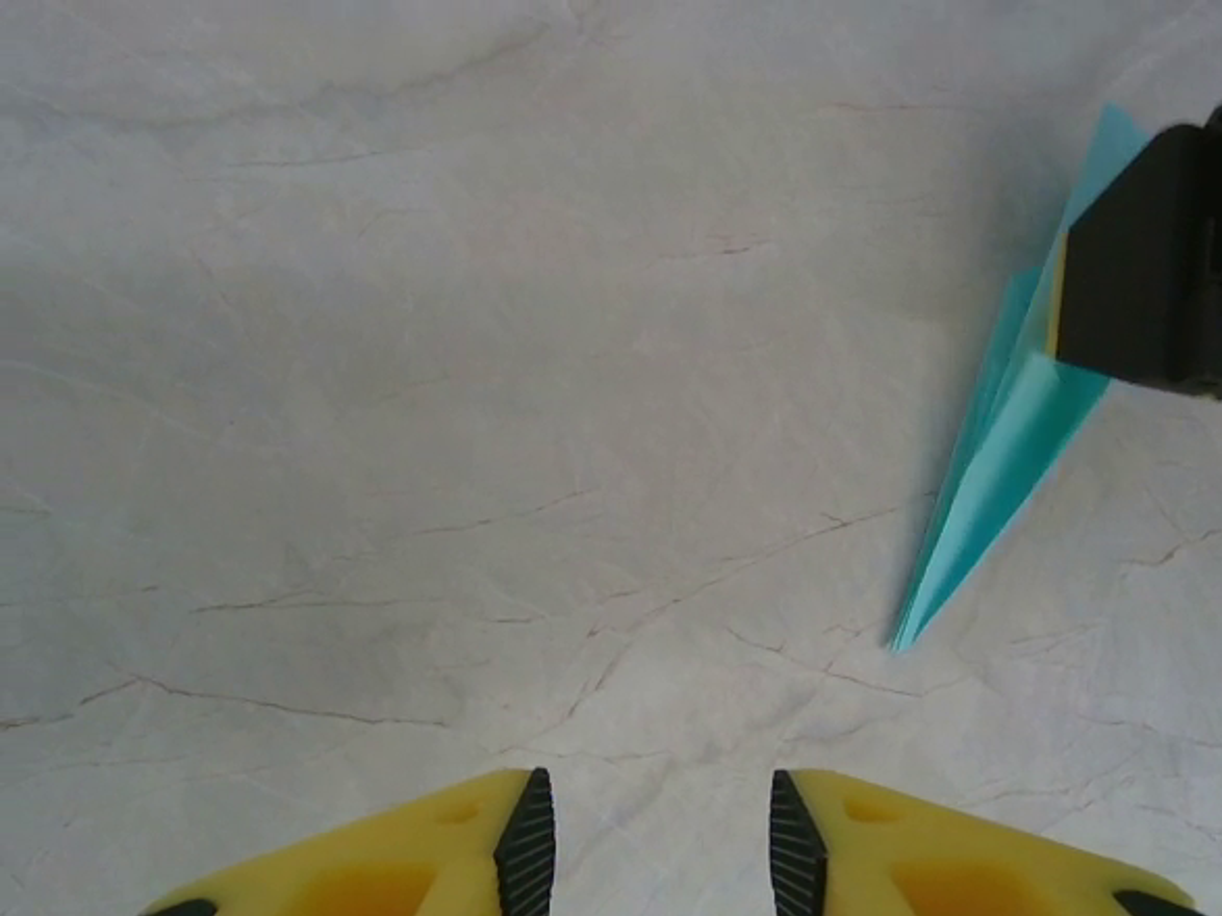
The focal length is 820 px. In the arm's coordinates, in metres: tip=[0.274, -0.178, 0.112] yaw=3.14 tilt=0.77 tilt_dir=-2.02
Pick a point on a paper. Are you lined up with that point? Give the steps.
Paper: pixel (1033, 400)
Where the gripper would land if it went straight down: (489, 755)
Error right in the picture ≈ 0.150 m
Error up in the picture ≈ 0.094 m
Picture right, in the arm's axes = (cos(yaw), sin(yaw)) = (cos(3.14), sin(3.14)) = (-1.000, 0.002)
Picture up, in the arm's axes = (-sin(yaw), cos(yaw)) = (-0.002, -1.000)
Move = error right × picture right + error up × picture up = 0.150 × (-1.000, 0.002) + 0.094 × (-0.002, -1.000) = (-0.150, -0.094) m
New position = tip + move = (0.274, -0.178) + (-0.150, -0.094) = (0.124, -0.272) m
Distance to move = √((-0.150)² + (-0.094)²) = 0.177 m
Lined up (within 0.02 m)? 0.177 ≥ 0.02, so no
